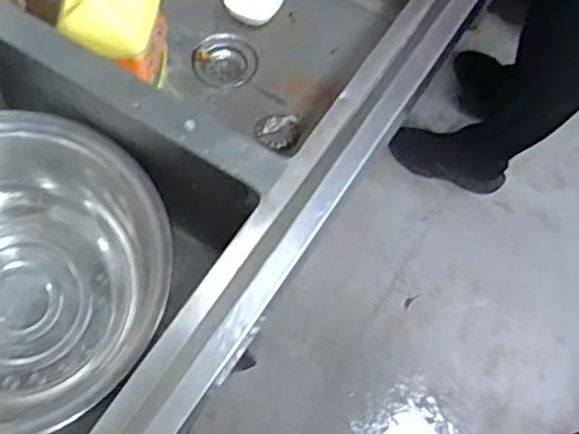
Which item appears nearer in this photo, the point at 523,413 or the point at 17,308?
the point at 17,308

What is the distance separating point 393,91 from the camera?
0.898 meters

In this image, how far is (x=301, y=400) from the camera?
58.33 inches

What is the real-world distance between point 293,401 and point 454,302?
18.19 inches

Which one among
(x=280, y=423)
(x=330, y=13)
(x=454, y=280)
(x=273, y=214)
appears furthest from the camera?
(x=454, y=280)

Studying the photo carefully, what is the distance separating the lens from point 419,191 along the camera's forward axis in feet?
5.807

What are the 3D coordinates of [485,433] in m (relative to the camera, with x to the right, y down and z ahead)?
(0.431, 0.483, 1.497)

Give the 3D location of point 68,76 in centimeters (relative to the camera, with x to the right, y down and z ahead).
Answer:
(-29.0, -18.4, 84.5)

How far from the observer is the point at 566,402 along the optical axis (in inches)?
60.49

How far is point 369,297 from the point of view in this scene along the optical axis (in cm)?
162.0

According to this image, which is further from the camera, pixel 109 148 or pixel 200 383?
pixel 109 148

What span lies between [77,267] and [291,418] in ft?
2.253

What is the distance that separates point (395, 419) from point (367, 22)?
2.789 feet

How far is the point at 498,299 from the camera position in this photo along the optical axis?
65.01 inches

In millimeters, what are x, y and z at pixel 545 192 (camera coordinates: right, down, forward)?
(646, -57, 1806)

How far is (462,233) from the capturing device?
1713mm

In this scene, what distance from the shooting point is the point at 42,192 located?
3.013 ft

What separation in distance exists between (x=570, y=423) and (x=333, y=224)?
69.3 cm

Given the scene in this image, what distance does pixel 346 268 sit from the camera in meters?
1.644

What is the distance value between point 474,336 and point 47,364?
1.045 metres

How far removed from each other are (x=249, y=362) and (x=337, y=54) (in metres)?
0.696

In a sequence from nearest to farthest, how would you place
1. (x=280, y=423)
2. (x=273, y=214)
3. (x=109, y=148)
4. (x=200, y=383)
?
1. (x=200, y=383)
2. (x=273, y=214)
3. (x=109, y=148)
4. (x=280, y=423)

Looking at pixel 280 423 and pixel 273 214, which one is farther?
pixel 280 423
